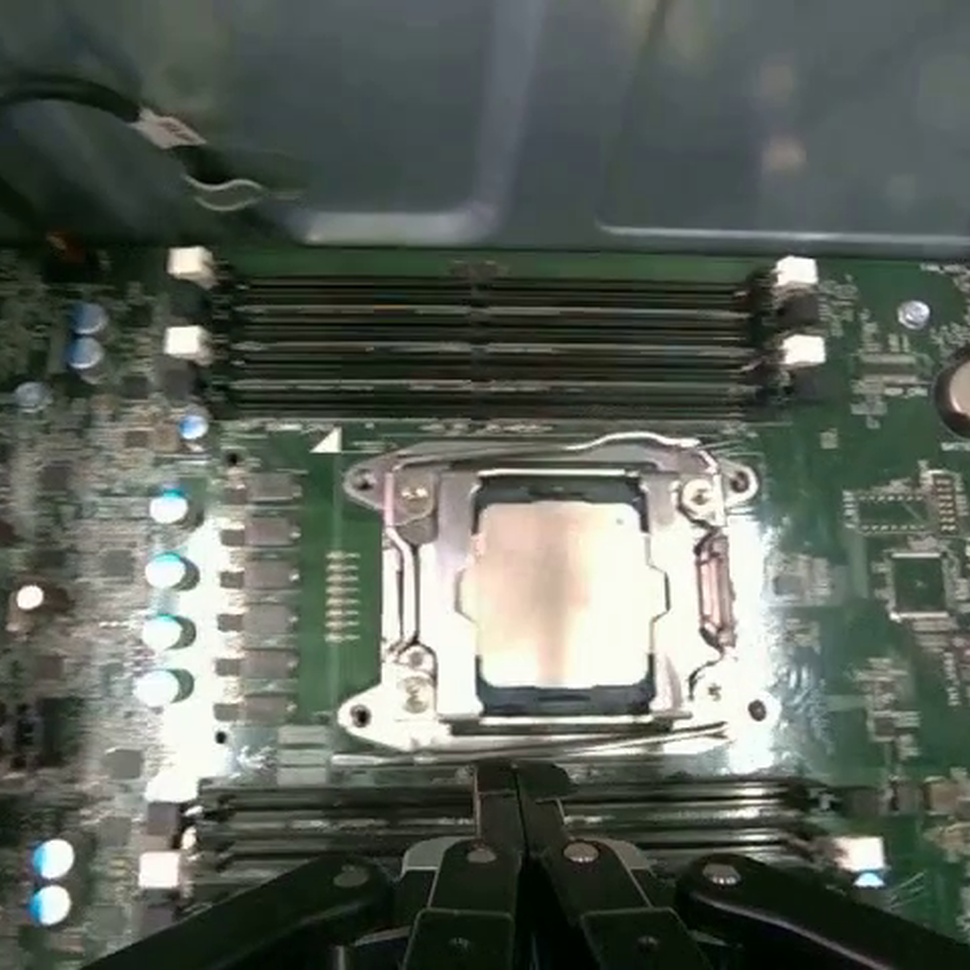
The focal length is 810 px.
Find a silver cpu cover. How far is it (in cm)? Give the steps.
Pixel: (558, 597)
Edges: (384, 592), (730, 592)
Size in pixels = 730 - 384 = 346 px
Actual size ~ 8.2 cm
Distance = focal length * actual size / size in pixels = 810 * 8.2 / 346 = 19.2 cm
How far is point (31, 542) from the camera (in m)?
0.19
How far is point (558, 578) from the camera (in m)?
0.19
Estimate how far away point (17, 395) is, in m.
0.20
